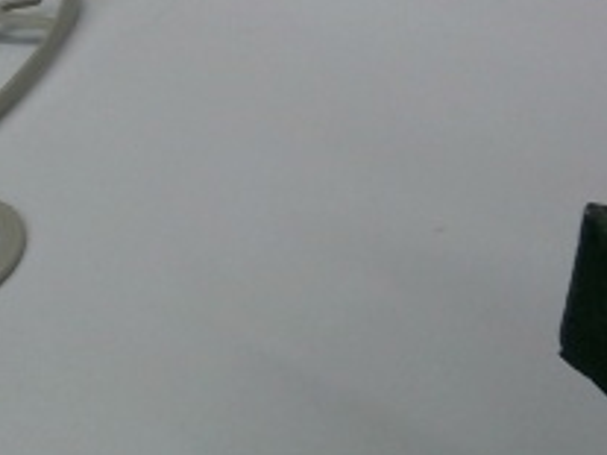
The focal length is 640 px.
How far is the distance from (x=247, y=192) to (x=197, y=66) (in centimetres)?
11.1

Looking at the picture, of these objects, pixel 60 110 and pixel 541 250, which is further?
pixel 60 110

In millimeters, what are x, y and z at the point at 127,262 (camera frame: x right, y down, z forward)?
(-73, 14, 258)

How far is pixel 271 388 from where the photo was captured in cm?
21.8

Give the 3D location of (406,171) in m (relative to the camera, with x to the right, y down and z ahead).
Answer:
(0.044, -0.025, 0.289)

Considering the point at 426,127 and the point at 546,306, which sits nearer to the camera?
the point at 546,306

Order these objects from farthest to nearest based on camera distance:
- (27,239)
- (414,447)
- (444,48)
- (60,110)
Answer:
(444,48) > (60,110) > (27,239) > (414,447)

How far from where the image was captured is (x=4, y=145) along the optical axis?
31.5 centimetres

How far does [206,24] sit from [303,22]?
0.061 metres

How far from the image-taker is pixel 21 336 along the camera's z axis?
0.234 meters

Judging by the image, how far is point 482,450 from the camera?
202 mm

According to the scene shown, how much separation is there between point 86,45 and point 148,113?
91mm

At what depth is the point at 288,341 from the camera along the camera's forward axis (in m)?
0.230

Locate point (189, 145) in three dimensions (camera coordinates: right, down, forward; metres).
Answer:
(-0.057, -0.041, 0.309)

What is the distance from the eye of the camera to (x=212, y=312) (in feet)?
0.787

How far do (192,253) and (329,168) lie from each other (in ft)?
0.249

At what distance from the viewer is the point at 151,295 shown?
246 mm

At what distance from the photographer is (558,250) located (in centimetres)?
25.4

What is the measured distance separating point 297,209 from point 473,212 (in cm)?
7.1

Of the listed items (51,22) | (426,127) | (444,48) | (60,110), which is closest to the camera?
(426,127)

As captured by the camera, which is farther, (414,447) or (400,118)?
(400,118)

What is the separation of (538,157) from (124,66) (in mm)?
227

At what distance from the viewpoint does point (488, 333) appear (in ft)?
0.755
